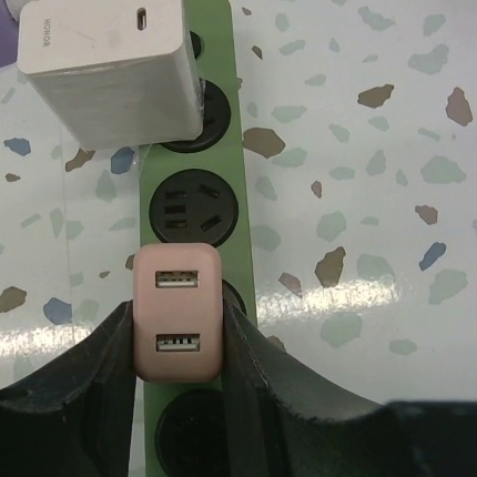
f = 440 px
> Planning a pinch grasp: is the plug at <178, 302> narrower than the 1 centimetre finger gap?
no
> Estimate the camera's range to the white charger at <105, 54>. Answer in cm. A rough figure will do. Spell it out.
fourteen centimetres
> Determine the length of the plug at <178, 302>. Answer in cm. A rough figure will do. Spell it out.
four centimetres
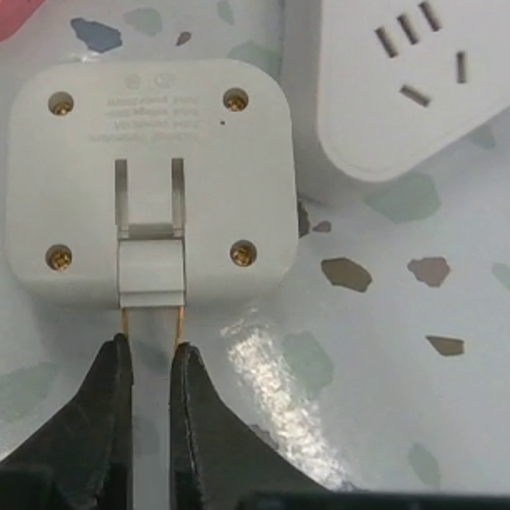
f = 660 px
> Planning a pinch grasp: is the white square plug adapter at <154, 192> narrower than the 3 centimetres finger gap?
no
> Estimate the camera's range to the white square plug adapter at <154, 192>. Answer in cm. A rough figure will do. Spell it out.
fourteen centimetres
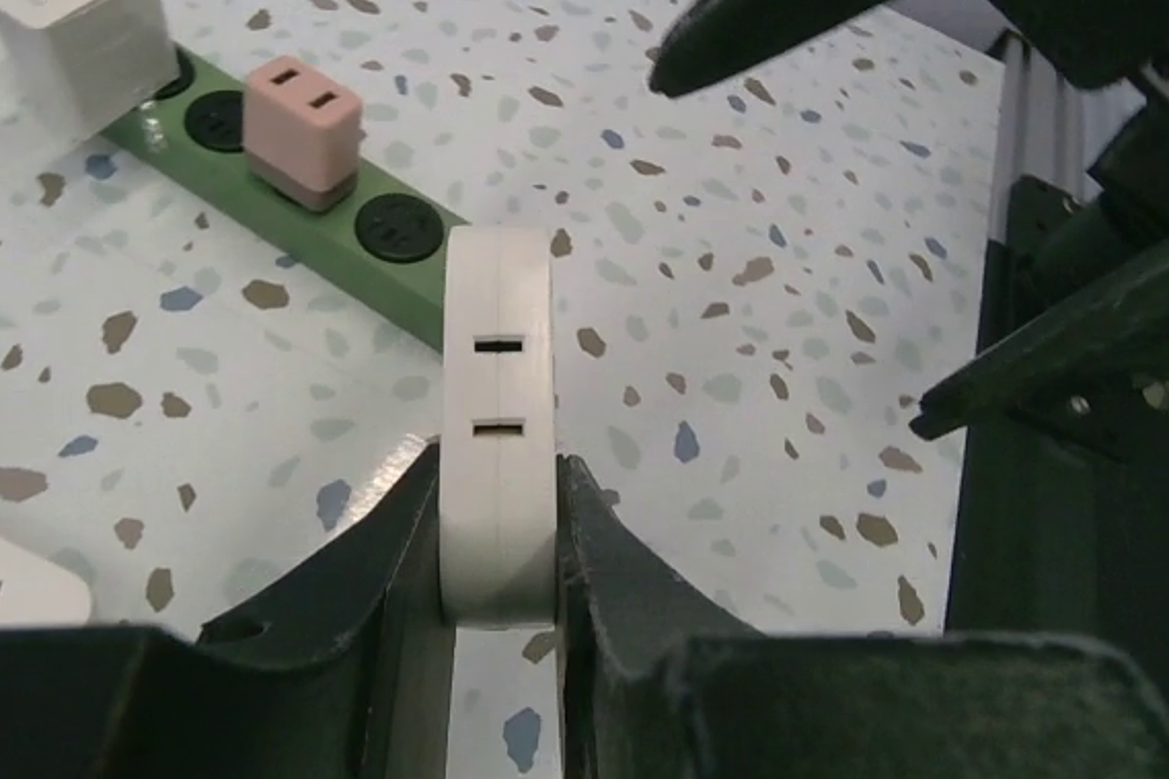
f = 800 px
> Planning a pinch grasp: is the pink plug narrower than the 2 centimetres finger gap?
no
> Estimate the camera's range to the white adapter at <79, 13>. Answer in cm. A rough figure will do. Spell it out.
twenty-eight centimetres
